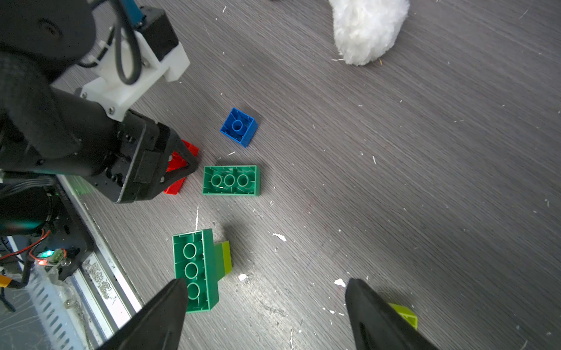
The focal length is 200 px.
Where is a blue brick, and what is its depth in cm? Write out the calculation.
Position in the image: (240, 125)
Edges: (226, 119), (253, 135)
Span in pixels = sqrt((253 - 226)**2 + (135 - 119)**2) = 31 px
True span ~ 3.8 cm
Depth = focal length * true span / span in pixels = 200 * 3.8 / 31 = 24.5 cm
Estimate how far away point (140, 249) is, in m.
0.26
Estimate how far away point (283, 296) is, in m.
0.21
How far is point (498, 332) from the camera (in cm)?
17.3
